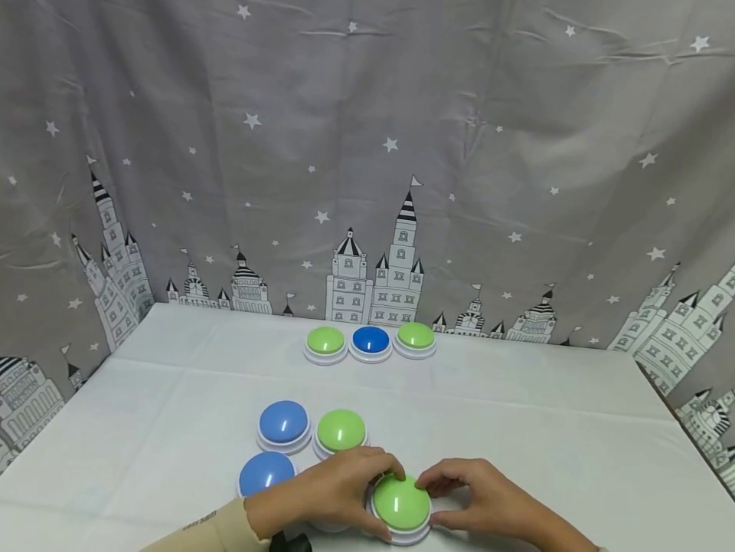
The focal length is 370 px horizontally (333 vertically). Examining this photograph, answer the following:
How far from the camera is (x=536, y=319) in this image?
0.731 meters

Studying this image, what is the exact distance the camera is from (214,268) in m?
0.727

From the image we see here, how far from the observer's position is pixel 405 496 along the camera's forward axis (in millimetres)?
480

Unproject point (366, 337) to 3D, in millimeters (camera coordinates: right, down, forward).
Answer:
(-2, 132, 718)

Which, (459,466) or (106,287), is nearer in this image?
(459,466)

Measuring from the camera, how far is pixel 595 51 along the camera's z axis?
49.1 cm

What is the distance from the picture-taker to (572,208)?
22.58 inches

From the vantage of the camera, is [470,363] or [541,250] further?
[470,363]

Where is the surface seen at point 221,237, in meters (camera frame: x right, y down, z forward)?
(-0.270, -0.079, 0.671)

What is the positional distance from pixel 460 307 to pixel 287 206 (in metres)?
0.397

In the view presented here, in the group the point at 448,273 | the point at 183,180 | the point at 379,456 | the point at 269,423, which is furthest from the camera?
the point at 448,273

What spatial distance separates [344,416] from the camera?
55.1cm

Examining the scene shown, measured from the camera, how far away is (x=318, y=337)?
69.5 cm

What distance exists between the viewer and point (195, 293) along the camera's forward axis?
780 millimetres

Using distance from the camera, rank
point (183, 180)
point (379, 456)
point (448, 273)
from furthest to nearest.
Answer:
point (448, 273) > point (183, 180) > point (379, 456)

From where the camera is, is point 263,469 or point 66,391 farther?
point 66,391

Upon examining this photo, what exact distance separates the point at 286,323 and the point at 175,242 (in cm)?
28.8

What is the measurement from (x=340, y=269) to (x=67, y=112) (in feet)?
1.654

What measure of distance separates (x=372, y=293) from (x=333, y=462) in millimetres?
371

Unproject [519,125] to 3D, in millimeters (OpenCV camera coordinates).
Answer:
(216, -238, 538)

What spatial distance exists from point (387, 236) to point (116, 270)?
52.1 centimetres

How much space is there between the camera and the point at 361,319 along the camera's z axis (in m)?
0.785

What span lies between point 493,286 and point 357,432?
0.376 meters
